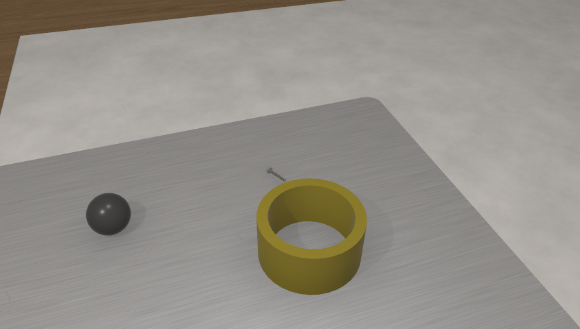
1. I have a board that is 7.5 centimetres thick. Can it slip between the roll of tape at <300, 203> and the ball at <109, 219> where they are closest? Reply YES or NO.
YES
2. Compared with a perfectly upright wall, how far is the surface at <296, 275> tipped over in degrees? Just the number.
0
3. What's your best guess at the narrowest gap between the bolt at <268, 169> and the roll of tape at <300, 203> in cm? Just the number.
4.8
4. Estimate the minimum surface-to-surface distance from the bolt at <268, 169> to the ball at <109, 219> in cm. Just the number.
14.7
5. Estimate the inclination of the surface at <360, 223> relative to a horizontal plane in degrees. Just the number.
0
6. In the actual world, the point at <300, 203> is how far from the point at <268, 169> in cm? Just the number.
8.1
